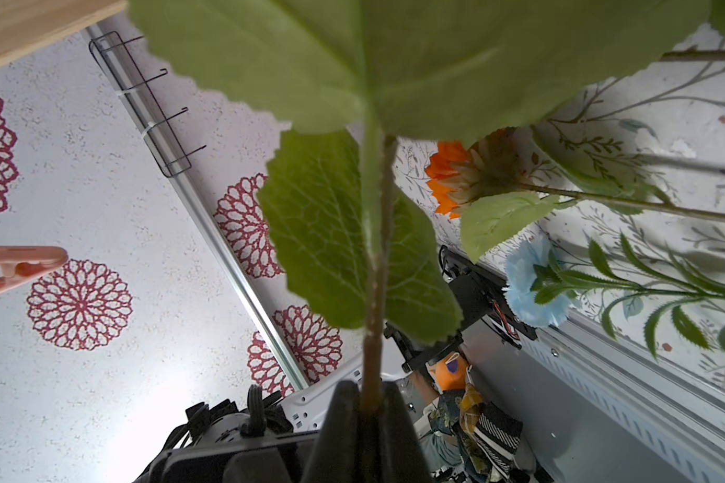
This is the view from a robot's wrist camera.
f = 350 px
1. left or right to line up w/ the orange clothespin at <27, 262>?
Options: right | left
left
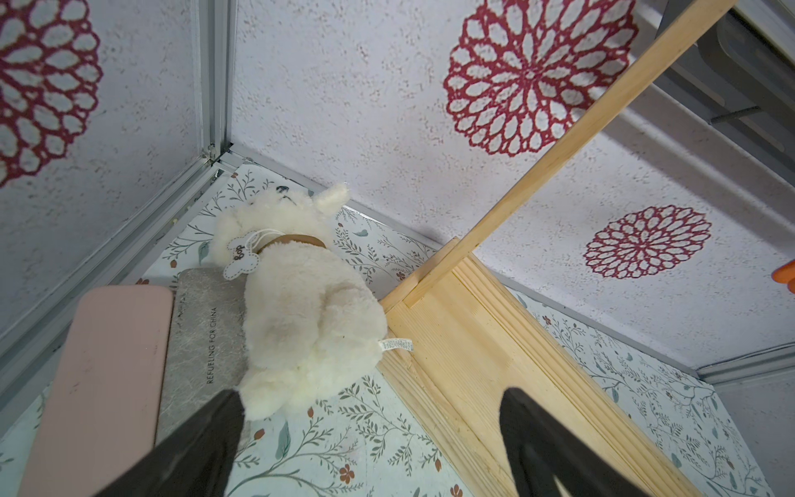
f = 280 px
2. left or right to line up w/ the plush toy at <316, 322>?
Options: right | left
left
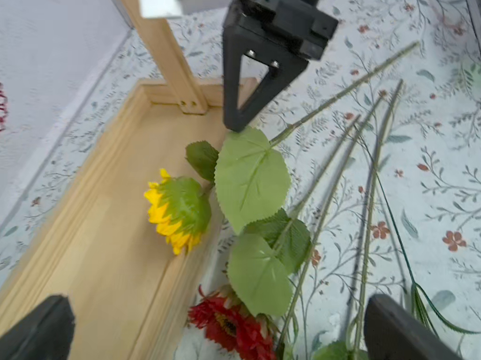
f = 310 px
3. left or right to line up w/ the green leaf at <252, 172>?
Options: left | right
right
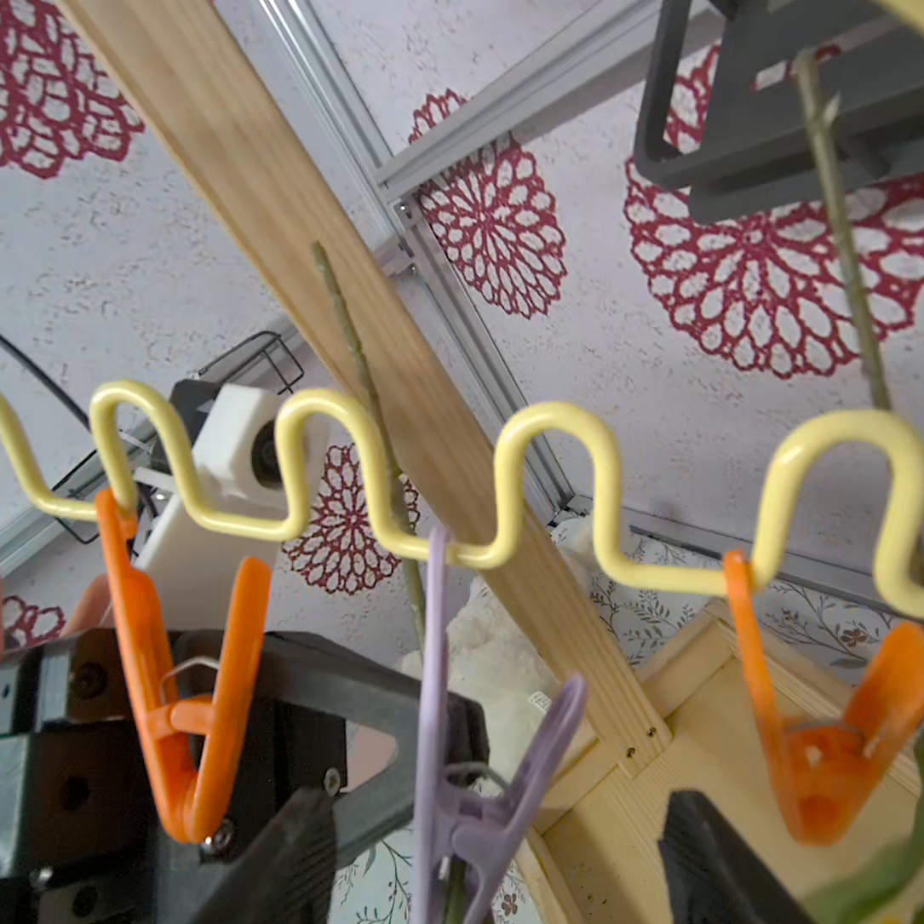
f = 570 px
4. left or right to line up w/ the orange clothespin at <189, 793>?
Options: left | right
left
